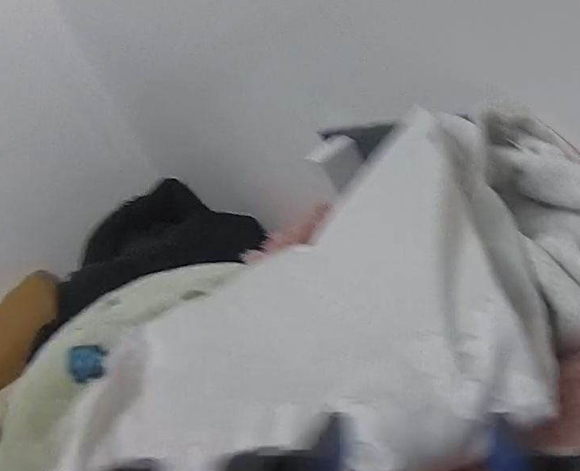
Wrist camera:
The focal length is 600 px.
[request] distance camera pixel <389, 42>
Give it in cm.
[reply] 42.6
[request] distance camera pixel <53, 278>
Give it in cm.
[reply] 138.7
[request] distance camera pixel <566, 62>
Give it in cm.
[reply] 29.6
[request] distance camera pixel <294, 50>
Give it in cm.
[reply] 55.1
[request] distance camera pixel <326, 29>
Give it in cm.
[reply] 48.6
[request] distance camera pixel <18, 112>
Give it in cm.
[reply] 133.2
